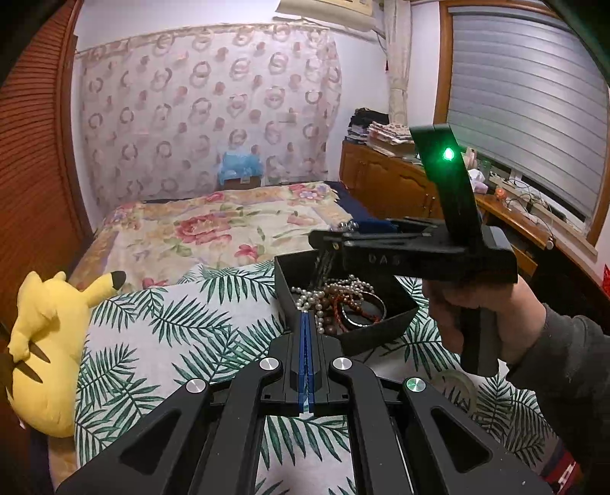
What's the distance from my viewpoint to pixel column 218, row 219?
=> From where the picture was taken, pixel column 218, row 219 is about 107.0 cm away.
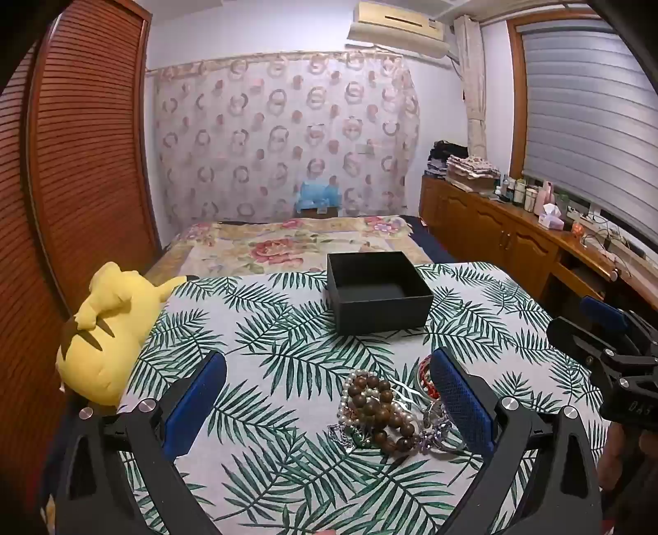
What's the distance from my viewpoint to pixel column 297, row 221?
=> From where the picture was taken, pixel column 297, row 221 is about 150.6 cm away.
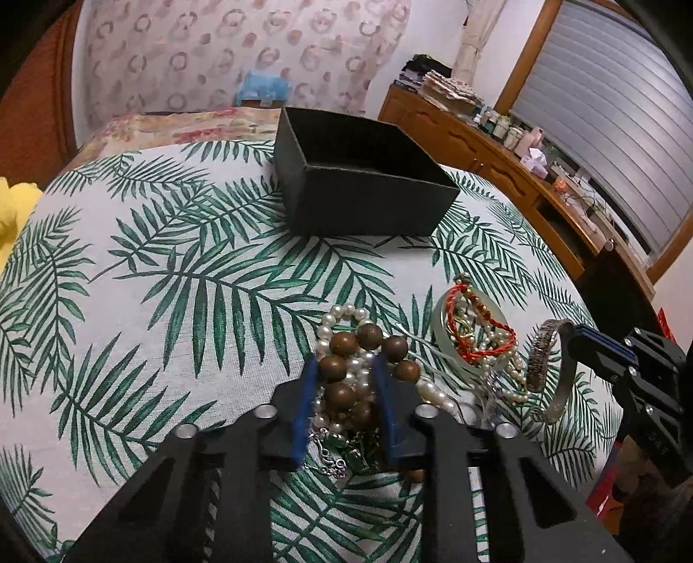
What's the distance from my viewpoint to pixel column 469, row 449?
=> From where the picture was taken, pixel column 469, row 449 is about 6.1 cm away.
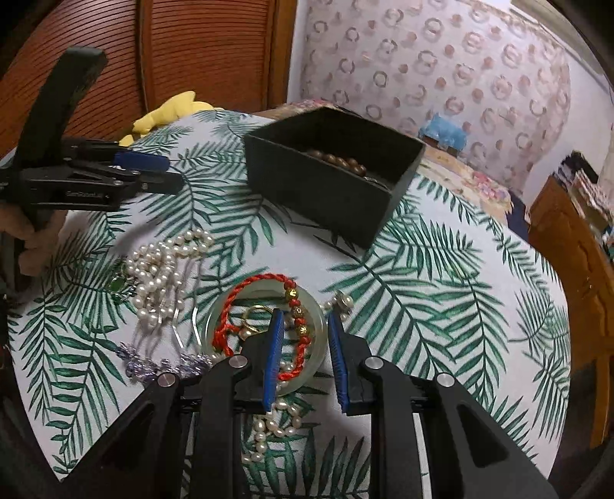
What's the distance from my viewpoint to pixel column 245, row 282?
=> From where the picture was taken, pixel column 245, row 282 is about 14.2 cm away.
